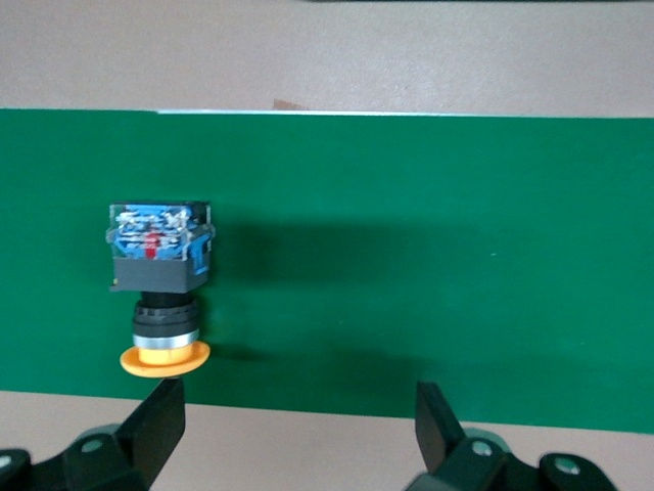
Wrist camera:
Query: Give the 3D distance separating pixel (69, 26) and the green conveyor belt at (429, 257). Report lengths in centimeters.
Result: 25.9 cm.
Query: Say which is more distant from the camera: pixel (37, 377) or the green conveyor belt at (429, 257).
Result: Pixel (37, 377).
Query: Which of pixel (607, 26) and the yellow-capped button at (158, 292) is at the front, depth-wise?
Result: The yellow-capped button at (158, 292).
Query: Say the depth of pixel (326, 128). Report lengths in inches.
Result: 6.9 in.
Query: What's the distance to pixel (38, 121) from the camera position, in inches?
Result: 7.2 in.
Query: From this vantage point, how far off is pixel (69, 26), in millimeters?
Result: 244 mm.
